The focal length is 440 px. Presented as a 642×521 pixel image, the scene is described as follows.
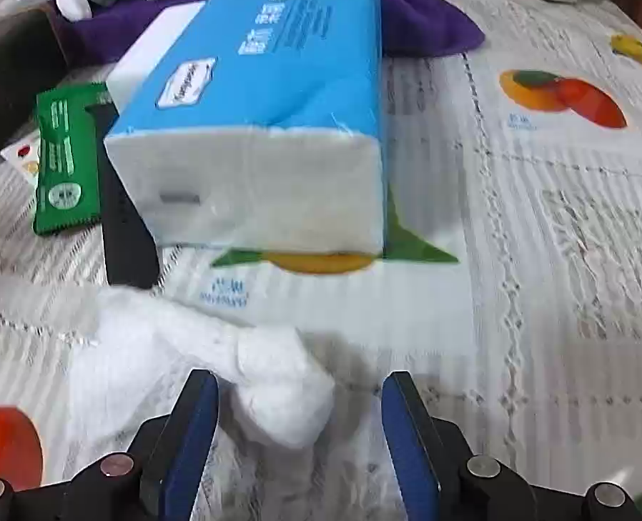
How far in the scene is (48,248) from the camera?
0.554 ft

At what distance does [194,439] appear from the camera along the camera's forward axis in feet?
0.29

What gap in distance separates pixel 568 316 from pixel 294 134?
111 millimetres

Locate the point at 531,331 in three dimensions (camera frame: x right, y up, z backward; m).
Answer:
(0.072, -0.024, -0.136)

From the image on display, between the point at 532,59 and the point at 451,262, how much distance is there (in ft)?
0.63

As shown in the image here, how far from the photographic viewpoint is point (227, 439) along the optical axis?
0.394 ft

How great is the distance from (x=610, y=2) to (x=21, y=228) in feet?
2.01

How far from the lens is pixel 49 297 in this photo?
0.15 metres

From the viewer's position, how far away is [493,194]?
0.17m

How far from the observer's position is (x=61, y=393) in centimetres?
12.9

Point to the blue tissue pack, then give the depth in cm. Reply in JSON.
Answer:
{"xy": [270, 120], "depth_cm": 12.0}

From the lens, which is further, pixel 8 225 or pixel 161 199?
pixel 8 225

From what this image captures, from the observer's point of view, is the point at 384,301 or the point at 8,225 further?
the point at 8,225

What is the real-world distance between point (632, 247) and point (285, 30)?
16.8cm

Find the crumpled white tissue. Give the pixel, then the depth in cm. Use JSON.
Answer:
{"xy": [284, 384], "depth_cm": 11.5}

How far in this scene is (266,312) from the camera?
146 millimetres

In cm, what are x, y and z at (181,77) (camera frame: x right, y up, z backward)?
(-4.7, 6.3, -13.6)

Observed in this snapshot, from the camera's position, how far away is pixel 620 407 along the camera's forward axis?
0.12 m

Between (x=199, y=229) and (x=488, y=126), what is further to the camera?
(x=488, y=126)
